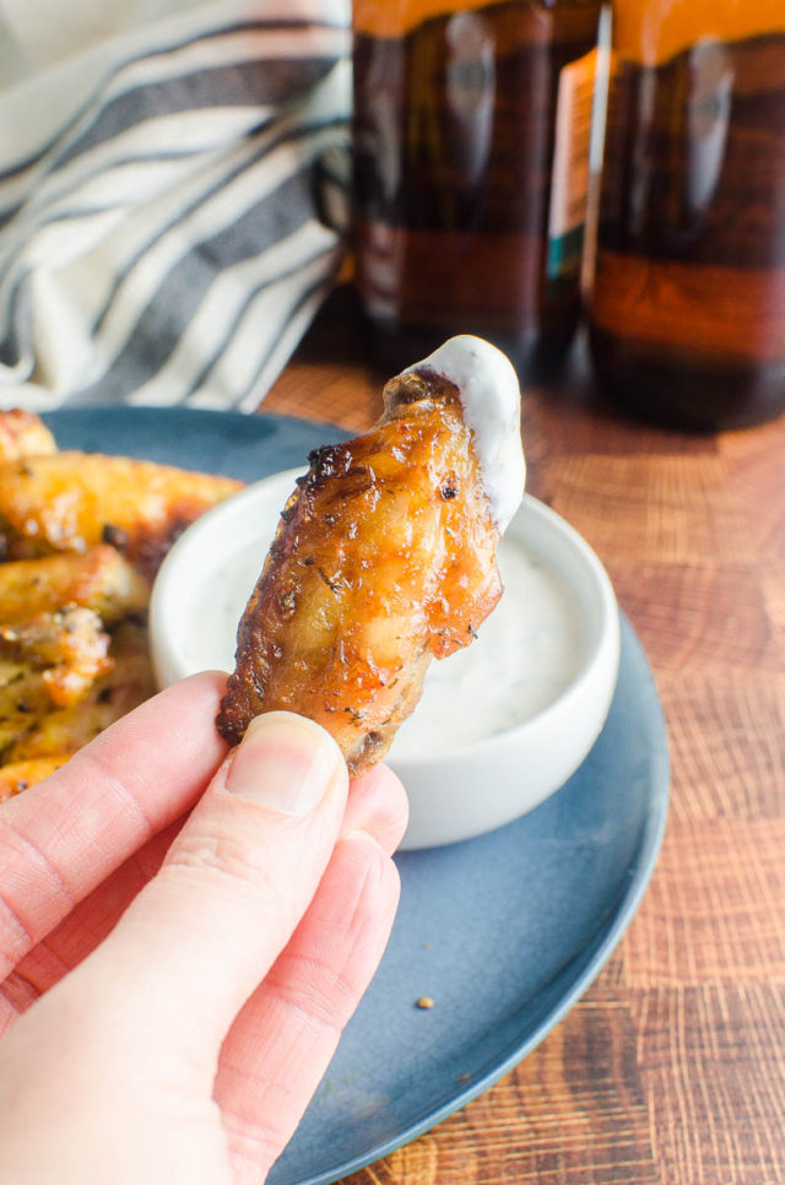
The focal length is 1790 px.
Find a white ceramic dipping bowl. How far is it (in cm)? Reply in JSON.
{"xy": [448, 768], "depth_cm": 34.2}
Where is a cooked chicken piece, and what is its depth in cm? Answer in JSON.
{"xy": [372, 575], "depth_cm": 29.1}
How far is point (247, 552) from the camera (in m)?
0.399
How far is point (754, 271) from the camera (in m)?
0.484
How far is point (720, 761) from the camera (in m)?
0.411
